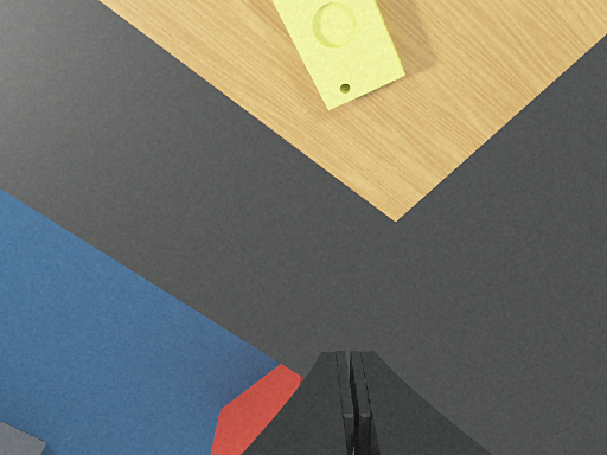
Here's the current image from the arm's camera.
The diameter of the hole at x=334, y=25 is 3.0 centimetres.
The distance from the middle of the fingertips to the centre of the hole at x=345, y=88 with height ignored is 3.8 centimetres.
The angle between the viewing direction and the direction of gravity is 35°.
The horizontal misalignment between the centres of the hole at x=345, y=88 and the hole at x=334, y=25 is 4.5 centimetres.
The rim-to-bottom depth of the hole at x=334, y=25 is 0.4 centimetres.
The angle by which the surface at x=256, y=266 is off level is 0°.
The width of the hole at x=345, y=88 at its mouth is 0.8 centimetres.
